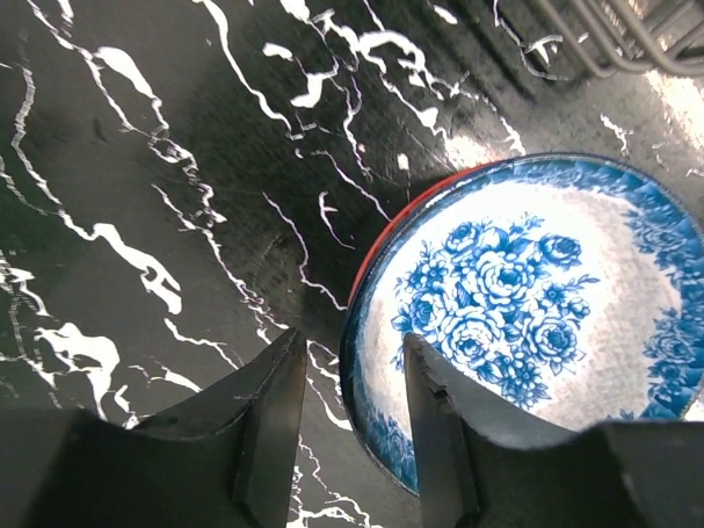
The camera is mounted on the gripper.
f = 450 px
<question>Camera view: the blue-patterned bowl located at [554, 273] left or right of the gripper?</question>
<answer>right</answer>
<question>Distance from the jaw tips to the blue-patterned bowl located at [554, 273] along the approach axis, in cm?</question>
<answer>3.2 centimetres</answer>
